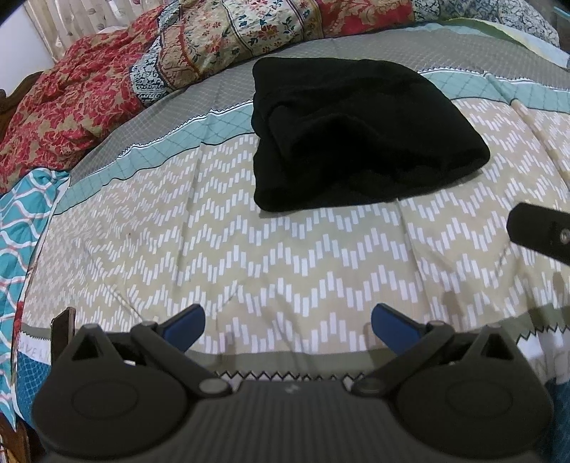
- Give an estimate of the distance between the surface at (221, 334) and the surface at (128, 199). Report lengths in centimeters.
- Approximately 26.5 cm
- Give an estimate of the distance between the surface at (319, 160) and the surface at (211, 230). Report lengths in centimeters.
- Approximately 12.5 cm
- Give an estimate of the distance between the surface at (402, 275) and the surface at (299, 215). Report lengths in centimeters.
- Approximately 10.5 cm
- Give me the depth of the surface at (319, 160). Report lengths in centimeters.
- Approximately 20.1 cm
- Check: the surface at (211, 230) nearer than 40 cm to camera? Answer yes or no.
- Yes
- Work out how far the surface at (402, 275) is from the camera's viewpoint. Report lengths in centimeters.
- Approximately 18.5 cm
